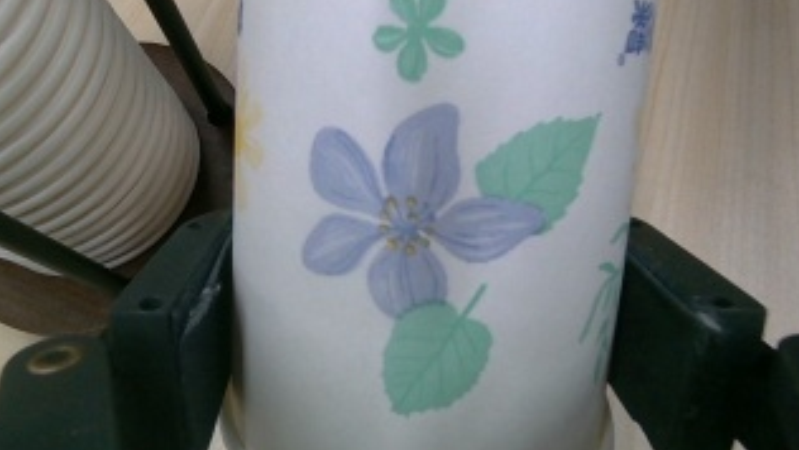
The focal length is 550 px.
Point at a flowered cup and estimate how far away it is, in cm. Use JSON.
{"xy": [448, 26], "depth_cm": 4.9}
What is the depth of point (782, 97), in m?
0.185
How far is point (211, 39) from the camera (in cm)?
21.6
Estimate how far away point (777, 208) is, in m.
0.169
